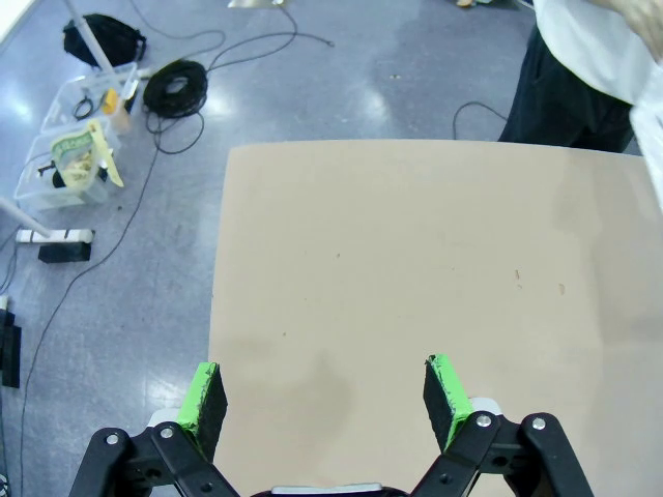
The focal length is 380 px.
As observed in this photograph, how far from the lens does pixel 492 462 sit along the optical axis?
9.0 centimetres

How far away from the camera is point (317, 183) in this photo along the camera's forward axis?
0.418 m

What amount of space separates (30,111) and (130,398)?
2.072m

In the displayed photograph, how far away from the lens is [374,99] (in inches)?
62.92

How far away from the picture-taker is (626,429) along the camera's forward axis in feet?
0.977

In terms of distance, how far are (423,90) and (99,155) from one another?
153.2 centimetres

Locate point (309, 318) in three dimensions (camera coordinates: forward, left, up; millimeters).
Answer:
(365, 22, -63)

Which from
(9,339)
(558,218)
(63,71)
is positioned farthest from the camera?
(63,71)

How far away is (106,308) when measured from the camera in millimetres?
1366

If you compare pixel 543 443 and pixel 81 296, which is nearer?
pixel 543 443

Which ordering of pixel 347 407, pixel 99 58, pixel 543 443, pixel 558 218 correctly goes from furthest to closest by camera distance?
pixel 99 58 > pixel 558 218 > pixel 347 407 > pixel 543 443

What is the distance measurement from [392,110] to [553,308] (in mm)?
1400

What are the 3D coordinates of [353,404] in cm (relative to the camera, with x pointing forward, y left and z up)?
(33.4, -2.1, -14.1)

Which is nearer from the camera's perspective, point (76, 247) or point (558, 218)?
point (558, 218)

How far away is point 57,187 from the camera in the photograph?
1.463m

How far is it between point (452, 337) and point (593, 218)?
24.2cm

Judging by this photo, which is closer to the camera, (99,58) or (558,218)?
(558,218)

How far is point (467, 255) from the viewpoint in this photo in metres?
0.379

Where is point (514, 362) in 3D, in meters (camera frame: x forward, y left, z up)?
(0.338, -0.184, -0.110)

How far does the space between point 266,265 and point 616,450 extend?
449mm

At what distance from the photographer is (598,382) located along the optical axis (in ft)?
1.053

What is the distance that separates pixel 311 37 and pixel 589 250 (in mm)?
1854

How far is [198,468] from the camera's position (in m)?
0.077
